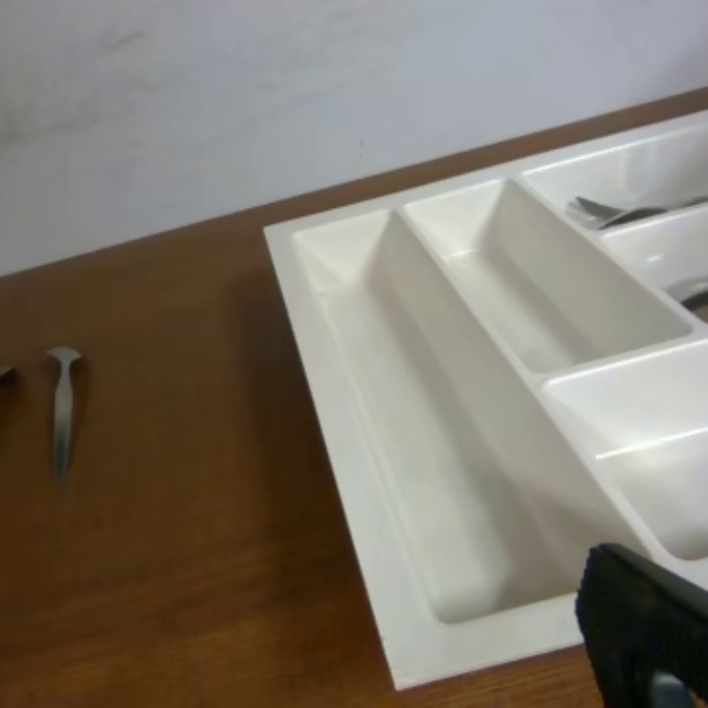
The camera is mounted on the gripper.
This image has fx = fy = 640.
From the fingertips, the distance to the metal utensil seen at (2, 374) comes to 42.3cm.
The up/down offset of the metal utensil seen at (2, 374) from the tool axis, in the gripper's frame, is 14.5cm down.
